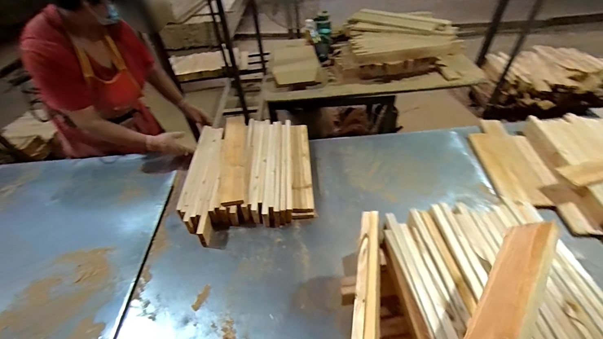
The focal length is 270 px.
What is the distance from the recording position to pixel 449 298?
1.742 ft

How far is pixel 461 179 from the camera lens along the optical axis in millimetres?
1010

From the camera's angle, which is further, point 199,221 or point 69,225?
point 69,225

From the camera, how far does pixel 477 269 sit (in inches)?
22.28

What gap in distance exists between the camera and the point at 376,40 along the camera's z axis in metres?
1.558

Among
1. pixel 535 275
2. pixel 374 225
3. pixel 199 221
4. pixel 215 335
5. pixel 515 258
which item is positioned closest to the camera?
pixel 535 275

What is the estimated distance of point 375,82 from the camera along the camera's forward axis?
153.9 centimetres

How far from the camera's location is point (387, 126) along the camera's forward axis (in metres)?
1.869

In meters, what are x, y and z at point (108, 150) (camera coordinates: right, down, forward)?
(-0.865, -0.083, 1.225)

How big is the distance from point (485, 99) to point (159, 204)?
2.524m

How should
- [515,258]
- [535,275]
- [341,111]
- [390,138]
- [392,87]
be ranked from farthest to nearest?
[341,111] → [392,87] → [390,138] → [515,258] → [535,275]

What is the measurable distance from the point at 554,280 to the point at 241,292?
0.736 meters

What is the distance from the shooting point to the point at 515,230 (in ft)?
1.605

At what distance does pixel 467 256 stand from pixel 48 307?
3.774ft

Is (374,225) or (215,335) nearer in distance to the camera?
(374,225)

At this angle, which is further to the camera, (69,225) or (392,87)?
(392,87)

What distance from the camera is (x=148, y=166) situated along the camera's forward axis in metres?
1.178

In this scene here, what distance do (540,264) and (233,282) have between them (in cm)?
73.0

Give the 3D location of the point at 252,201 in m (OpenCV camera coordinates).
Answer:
(-0.168, 0.111, 0.935)

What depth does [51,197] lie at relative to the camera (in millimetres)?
1156

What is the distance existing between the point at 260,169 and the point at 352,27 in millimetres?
1176

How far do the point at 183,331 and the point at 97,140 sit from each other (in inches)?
34.41

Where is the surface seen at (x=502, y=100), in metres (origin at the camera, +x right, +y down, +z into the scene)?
(1.579, -0.540, 2.150)
